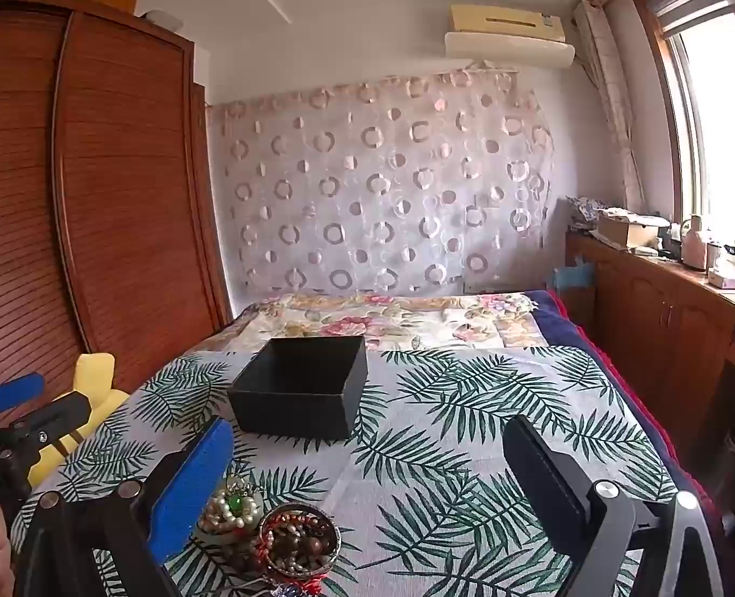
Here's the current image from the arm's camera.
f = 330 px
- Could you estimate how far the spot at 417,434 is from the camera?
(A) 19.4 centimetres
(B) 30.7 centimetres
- B
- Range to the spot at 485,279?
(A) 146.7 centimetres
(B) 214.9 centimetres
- B
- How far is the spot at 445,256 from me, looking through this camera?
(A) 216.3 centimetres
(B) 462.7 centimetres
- A
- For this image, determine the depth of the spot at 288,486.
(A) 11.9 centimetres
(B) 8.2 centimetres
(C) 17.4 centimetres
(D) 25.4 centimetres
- D
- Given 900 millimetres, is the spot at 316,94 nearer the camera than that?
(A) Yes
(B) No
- B
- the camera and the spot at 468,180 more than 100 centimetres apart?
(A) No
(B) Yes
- B
